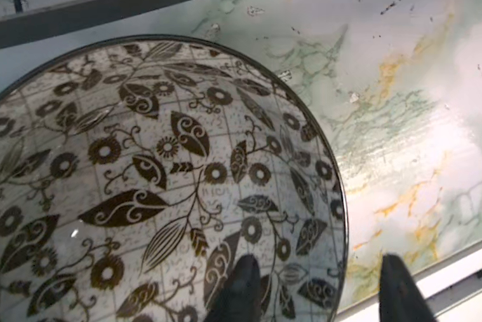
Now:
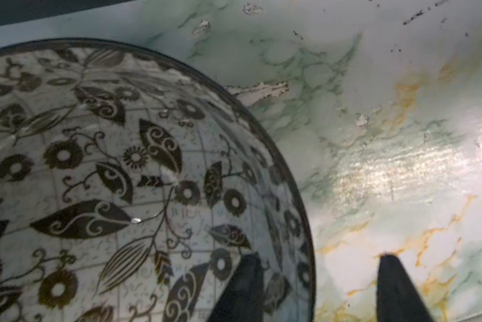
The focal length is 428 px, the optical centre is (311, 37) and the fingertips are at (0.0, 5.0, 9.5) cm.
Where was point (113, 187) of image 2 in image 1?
[148, 176]
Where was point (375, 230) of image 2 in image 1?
[373, 189]
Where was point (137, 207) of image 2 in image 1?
[171, 192]
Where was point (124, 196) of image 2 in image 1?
[158, 184]
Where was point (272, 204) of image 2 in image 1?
[300, 163]
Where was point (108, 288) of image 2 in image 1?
[151, 267]
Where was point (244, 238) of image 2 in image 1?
[271, 203]
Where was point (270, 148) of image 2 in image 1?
[303, 111]
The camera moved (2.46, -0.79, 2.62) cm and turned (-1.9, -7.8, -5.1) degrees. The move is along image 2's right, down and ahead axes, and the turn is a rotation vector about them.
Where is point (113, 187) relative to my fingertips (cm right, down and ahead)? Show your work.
Same point in image 1: (148, 176)
Lens distortion: small
Without the rotation = (148, 176) rotated by (1.9, 7.8, 5.1) degrees = (203, 143)
Disparity in x = 203 - 113 = 90 px
Pixels from centre = 203 - 311 = -108 px
Depth = (focal length · move right - pixels from centre · move ahead) / disparity = (428 · 2.46 - (-108) · 2.62) / 90 = (1052.88 - (-282.96)) / 90 = 1335.84 / 90 = 14.8 cm
Right of the camera ≈ -6.9 cm
Down from the camera ≈ 4.9 cm
From the fingertips = (right, down, depth) - fingertips = (-6.9, 4.9, 14.8) - (0.0, 5.0, 9.5) = (-6.9, -0.1, 5.3) cm
Is that point where the fingertips would close? no
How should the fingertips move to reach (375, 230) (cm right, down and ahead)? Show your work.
Same point in image 1: (373, 189)
Lens distortion: small
Without the rotation = (373, 189) rotated by (1.9, 7.8, 5.1) degrees = (419, 185)
Disparity in y = 185 - 230 = -45 px
Pixels from centre = 185 - 37 = 148 px
Depth = (focal length · move down - pixels from centre · move ahead) / disparity = (428 · (-0.79) - 148 · 2.62) / (-45) = (-338.12 - 387.76) / (-45) = -725.88 / (-45) = 16.1 cm
Right of the camera ≈ 2.4 cm
Down from the camera ≈ 6.8 cm
From the fingertips = (right, down, depth) - fingertips = (2.4, 6.8, 16.1) - (0.0, 5.0, 9.5) = (2.4, 1.8, 6.6) cm
Is that point where the fingertips would close? no
